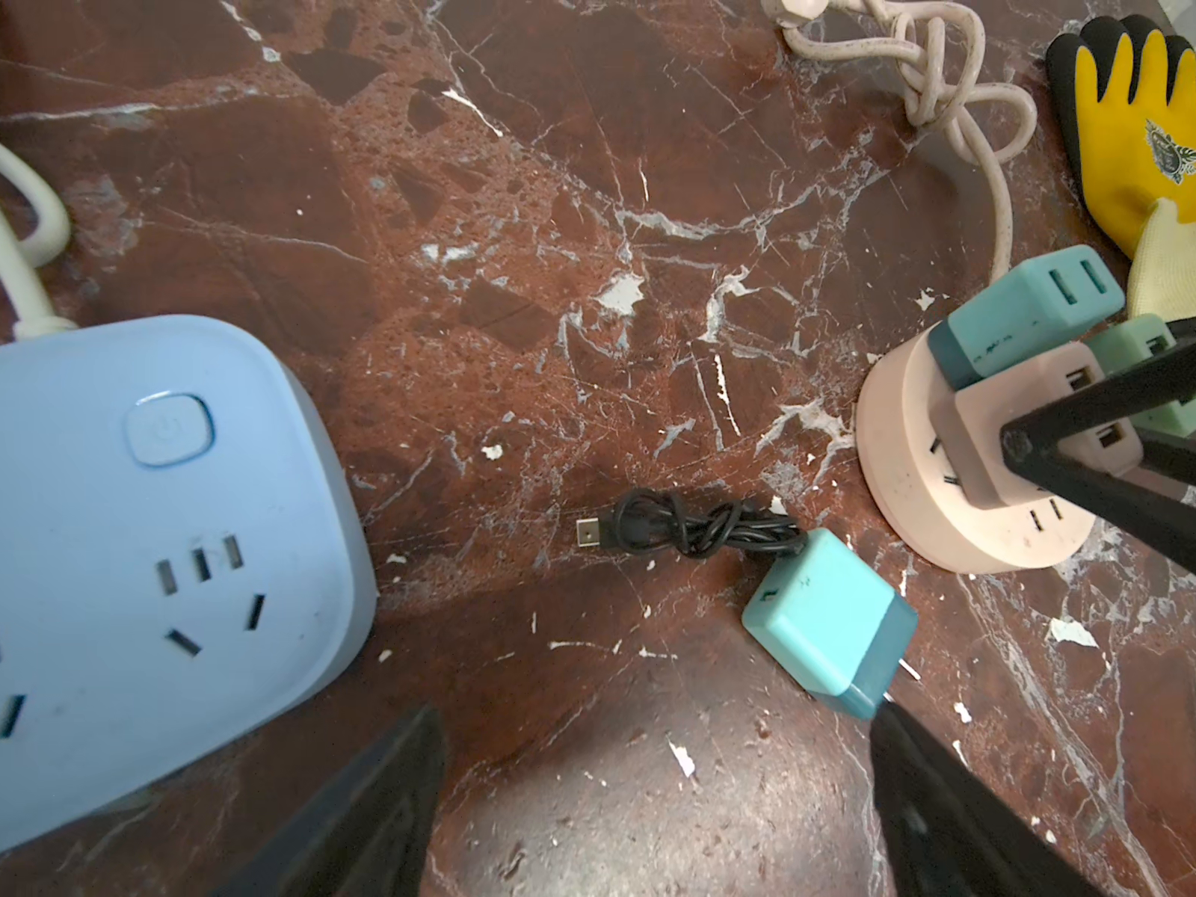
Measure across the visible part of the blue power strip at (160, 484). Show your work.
True span ≈ 9.9 cm
Opposite edges: (160, 316), (160, 777)
Span in the image = 777 - 316 = 461 px
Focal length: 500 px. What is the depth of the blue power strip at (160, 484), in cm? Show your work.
Distance = focal length · true span / span in the image = 500 · 9.9 / 461 = 10.7 cm
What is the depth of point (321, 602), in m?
0.119
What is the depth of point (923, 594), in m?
0.208
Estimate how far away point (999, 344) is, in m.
0.179
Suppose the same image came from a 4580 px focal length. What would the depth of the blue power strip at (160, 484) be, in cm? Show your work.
Distance = focal length · true span / span in the image = 4580 · 9.9 / 461 = 98.4 cm
